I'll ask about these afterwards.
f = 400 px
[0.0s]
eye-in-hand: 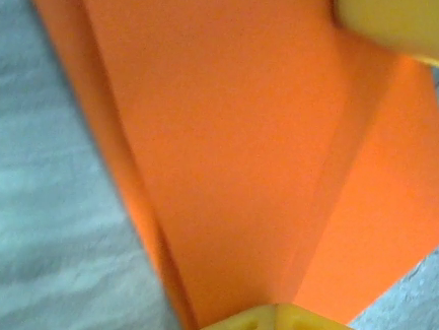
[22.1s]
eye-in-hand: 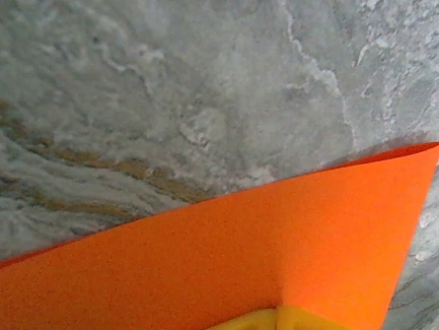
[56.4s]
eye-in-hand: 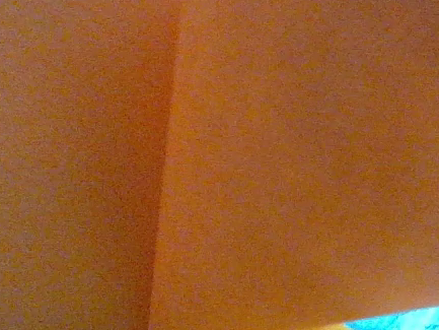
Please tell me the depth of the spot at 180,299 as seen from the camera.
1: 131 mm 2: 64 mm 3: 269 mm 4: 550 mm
2
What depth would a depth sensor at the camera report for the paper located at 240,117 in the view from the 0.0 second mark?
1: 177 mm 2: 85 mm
2
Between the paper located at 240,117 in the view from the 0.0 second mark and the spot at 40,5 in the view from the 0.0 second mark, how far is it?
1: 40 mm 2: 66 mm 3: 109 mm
1
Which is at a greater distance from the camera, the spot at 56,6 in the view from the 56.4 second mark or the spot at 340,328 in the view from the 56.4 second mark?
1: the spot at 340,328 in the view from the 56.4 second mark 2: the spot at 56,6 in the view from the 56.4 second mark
1
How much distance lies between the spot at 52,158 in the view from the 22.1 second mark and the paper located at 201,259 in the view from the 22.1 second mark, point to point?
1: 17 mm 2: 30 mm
2
